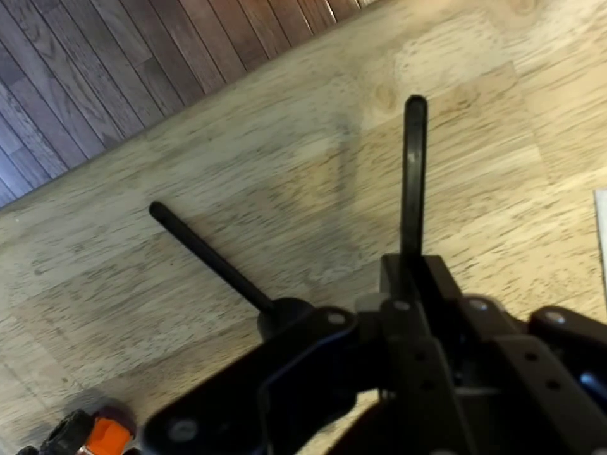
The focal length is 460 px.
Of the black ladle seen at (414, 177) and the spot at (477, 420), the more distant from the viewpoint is the black ladle seen at (414, 177).
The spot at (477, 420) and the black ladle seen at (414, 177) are 3.7 in apart.
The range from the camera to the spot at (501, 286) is 9.5 in.
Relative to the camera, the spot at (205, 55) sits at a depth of 43.5 in.
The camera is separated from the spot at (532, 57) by 7.7 in.
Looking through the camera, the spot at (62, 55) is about 44.6 in away.
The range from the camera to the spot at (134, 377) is 10.9 in.
